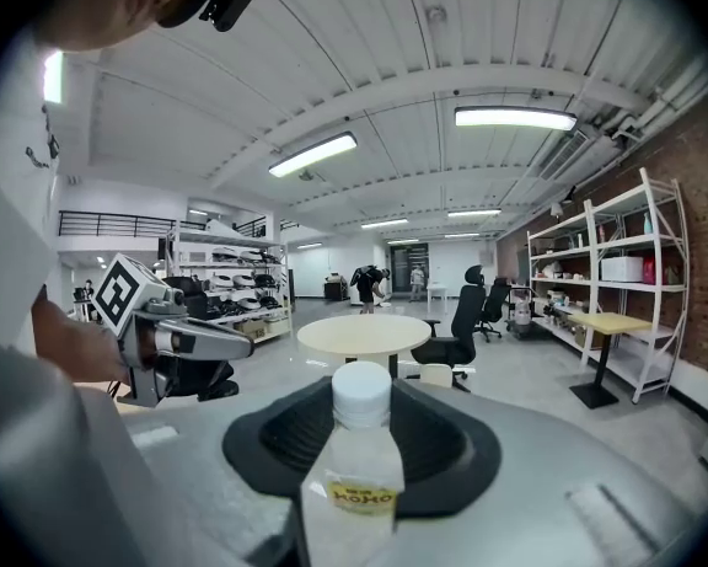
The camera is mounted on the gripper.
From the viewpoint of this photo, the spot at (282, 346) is 2.9 meters away.
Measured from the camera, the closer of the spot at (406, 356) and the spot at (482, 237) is the spot at (406, 356).
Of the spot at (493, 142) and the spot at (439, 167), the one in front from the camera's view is the spot at (493, 142).
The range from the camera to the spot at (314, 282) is 5.8 meters.
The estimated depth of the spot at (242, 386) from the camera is 1.7 meters.
